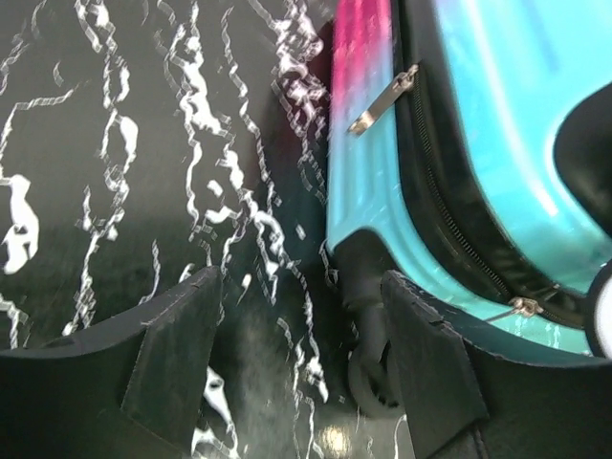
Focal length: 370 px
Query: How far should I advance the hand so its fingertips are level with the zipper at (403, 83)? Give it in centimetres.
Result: about 11.7 centimetres
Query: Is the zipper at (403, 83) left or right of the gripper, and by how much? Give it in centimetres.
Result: right 5.5 centimetres
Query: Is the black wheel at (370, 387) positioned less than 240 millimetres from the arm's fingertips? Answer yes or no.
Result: yes
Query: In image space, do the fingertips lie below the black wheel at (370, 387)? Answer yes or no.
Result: no
